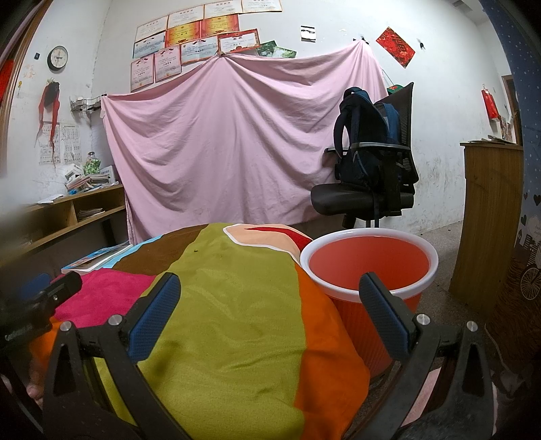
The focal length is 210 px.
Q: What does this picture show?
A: A room with a table covered in a colourful cloth, a large reddish-orange tub, a black office chair with a bag on it, and a pink sheet hung across the wall, seen past black gripper fingers.
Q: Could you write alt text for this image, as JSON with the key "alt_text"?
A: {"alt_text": "Gripper's-eye view of a cloth-covered table and a large tub, with an office chair and a draped pink sheet behind them."}
Q: Looking at this photo, what's the depth of the spot at pixel <229, 359>? Give it in cm.
A: 13.3cm
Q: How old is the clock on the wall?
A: The photo can't tell us the clock's age.
Q: I'd like the distance from the camera to the spot at pixel <416, 194>. Give it in cm.
A: 129.6cm
Q: Depth comparison between the spot at pixel <128, 169> and the spot at pixel <327, 352>: which is farther?
A: The spot at pixel <128, 169>
Q: What's the depth to the dark backpack seen at <369, 162>? Give it in cm.
A: 69.5cm
